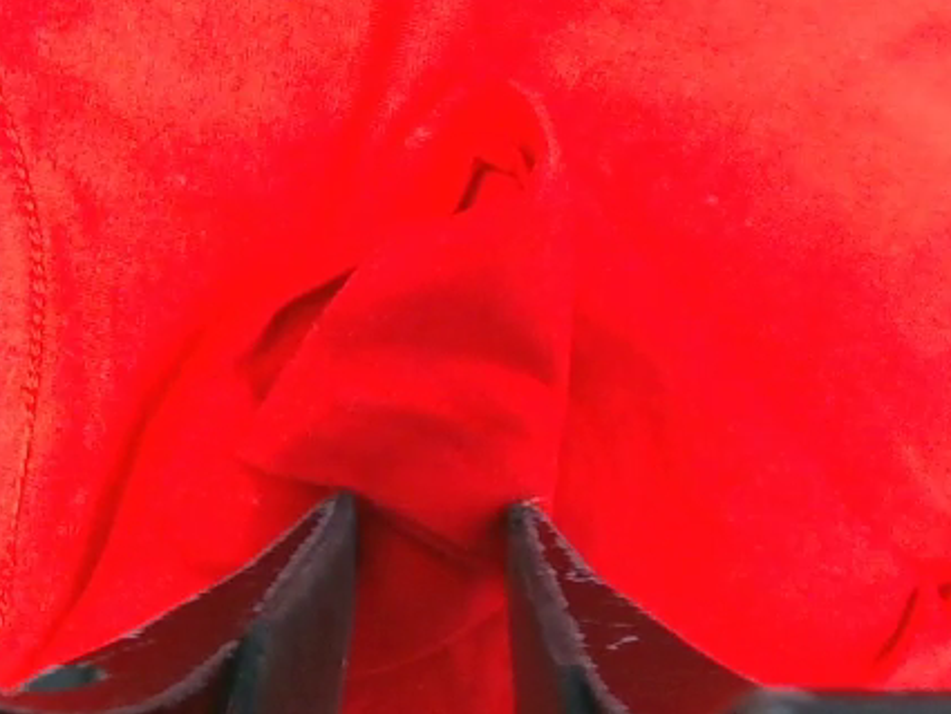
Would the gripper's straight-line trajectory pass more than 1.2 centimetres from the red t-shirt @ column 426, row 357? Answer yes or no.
yes
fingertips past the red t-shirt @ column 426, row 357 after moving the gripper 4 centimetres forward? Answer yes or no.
yes
